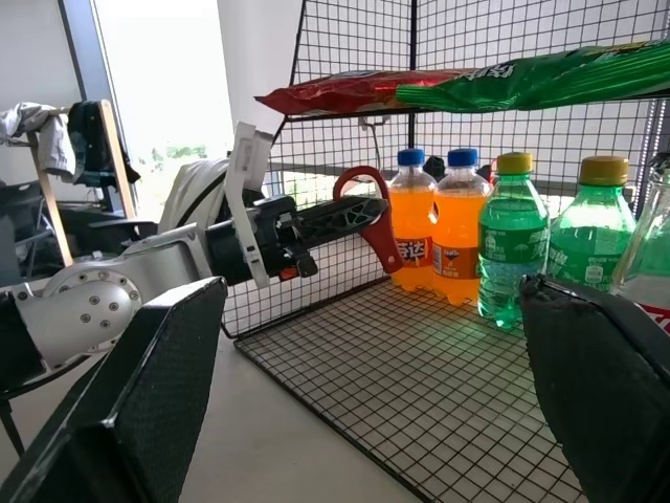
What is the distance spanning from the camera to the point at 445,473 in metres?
0.242

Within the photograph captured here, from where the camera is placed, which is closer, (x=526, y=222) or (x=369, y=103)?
(x=369, y=103)

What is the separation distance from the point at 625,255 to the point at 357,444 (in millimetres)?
196

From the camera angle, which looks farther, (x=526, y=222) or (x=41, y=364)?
(x=526, y=222)

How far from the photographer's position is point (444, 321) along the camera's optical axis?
406 mm

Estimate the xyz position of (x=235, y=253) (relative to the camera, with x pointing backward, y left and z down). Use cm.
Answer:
(-30.0, 6.8, 0.2)

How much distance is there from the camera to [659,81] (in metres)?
0.157

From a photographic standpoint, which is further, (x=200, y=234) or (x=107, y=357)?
(x=200, y=234)

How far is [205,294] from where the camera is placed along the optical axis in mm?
89

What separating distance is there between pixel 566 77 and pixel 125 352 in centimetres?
20.5

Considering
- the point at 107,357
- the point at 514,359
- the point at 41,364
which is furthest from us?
the point at 514,359

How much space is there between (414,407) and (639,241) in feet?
0.579

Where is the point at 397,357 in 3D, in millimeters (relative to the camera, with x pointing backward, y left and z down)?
(-358, -59, 93)

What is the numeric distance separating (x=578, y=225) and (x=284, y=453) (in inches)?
10.44

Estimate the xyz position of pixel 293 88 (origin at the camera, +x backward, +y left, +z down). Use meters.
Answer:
(-0.326, 0.028, -0.128)

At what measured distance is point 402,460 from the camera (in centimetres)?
25.3

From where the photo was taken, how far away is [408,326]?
40.4 cm

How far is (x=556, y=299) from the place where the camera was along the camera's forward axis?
82 millimetres

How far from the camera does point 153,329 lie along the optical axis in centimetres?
6.9

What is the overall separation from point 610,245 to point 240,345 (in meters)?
0.318

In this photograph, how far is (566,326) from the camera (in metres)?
0.078

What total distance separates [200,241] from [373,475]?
0.189 meters

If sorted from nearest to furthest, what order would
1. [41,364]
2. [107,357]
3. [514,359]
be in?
[107,357]
[41,364]
[514,359]
